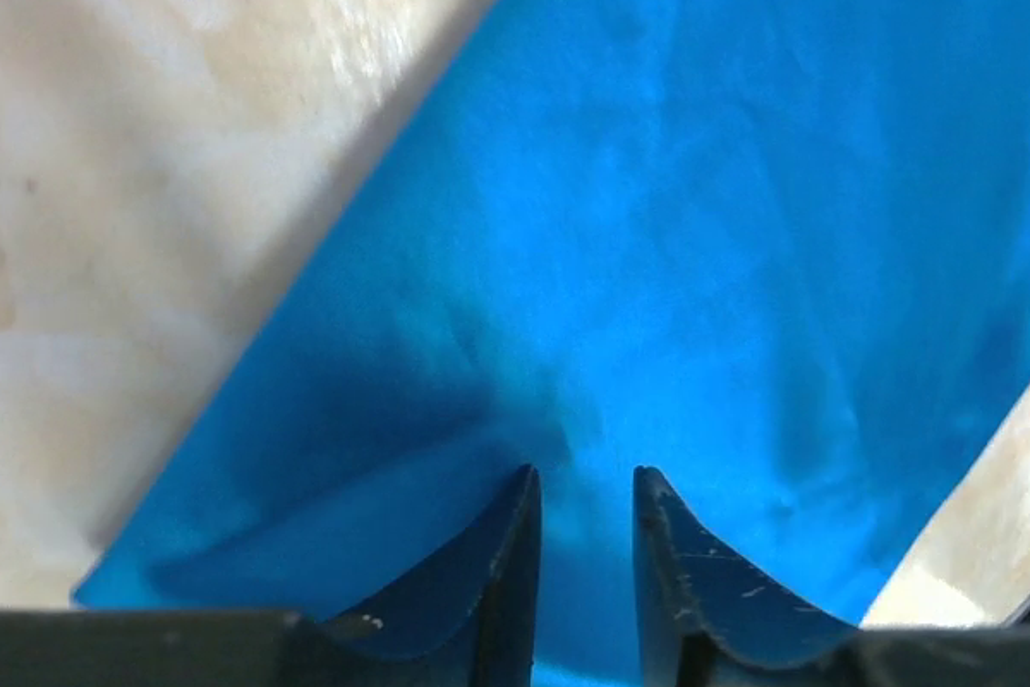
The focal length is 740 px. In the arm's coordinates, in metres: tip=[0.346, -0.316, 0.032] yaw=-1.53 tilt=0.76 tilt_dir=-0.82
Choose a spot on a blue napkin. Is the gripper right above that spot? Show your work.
Blue napkin: pixel (728, 239)
Spot straight below the gripper: (553, 462)
Error right in the image ≈ 0.046 m
Error up in the image ≈ 0.042 m
Image right, in the arm's axes = (cos(yaw), sin(yaw)) = (cos(-1.53), sin(-1.53)) = (0.041, -0.999)
Image up, in the arm's axes = (-sin(yaw), cos(yaw)) = (0.999, 0.041)
Move = error right · image right + error up · image up = 0.046 · (0.041, -0.999) + 0.042 · (0.999, 0.041) = (0.044, -0.044) m
Target = tip + move = (0.346, -0.316) + (0.044, -0.044) = (0.390, -0.360) m
Length of the move = √(0.044² + (-0.044)²) = 0.062 m
Lined up (within 0.02 m)? 0.062 ≥ 0.02, so no
